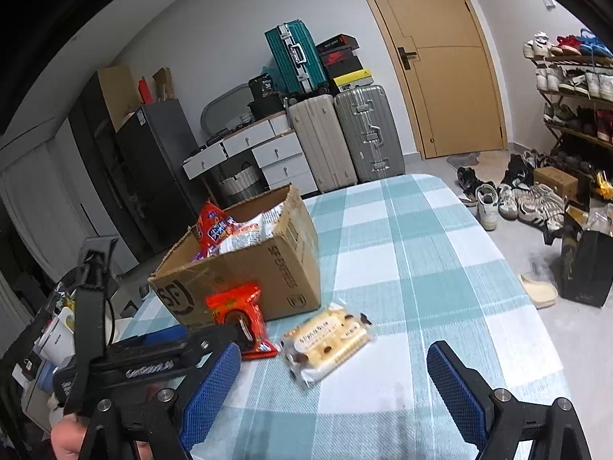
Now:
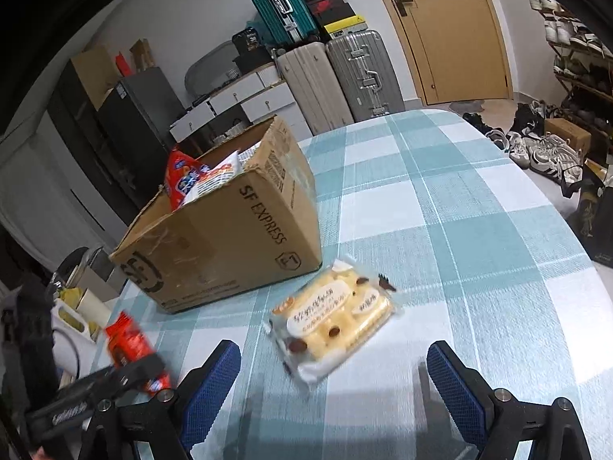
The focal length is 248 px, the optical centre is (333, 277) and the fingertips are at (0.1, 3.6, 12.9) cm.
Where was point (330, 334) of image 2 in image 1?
[324, 351]
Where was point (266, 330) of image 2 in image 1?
[277, 349]
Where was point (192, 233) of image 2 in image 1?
[227, 273]
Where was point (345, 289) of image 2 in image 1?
[336, 322]
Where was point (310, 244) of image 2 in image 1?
[313, 290]
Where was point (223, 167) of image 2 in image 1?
[251, 226]
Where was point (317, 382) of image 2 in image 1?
[313, 383]
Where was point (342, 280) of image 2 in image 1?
[335, 316]
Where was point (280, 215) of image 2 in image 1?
[294, 268]
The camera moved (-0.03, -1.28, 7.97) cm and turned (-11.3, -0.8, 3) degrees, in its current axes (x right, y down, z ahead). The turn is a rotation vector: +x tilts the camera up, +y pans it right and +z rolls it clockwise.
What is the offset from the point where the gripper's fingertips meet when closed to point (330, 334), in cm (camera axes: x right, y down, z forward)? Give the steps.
In image 1: (324, 351)
Lens distortion: too large to triangulate
Depth ≈ 16.2 cm
Right of the camera = (x - centre x) * depth / focal length = (330 - 333) * 16.2 / 248 = -0.2 cm
Down from the camera = (y - centre y) * depth / focal length = (334 - 277) * 16.2 / 248 = 3.7 cm
From the fingertips = (right, down, depth) - fingertips = (-0.2, 3.7, 16.2) - (0.1, 3.6, 12.9) = (-0.3, 0.1, 3.3) cm
Between the fingers? no
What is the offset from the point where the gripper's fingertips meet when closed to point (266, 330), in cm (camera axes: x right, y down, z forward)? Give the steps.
In image 1: (277, 349)
Lens distortion: too large to triangulate
Depth ≈ 19.4 cm
Right of the camera ≈ -5.5 cm
Down from the camera ≈ 4.3 cm
From the fingertips = (right, down, depth) - fingertips = (-5.5, 4.3, 19.4) - (0.1, 3.6, 12.9) = (-5.6, 0.7, 6.5) cm
Between the fingers? no
